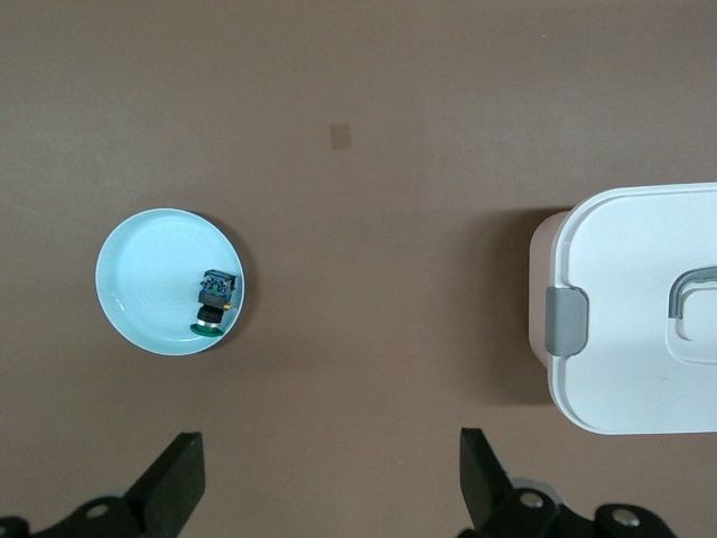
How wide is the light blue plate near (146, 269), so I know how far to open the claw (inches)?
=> 7.3 inches
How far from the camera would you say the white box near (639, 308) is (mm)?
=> 395 millimetres
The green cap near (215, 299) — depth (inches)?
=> 20.6 inches
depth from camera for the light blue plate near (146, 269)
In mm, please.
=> 551 millimetres
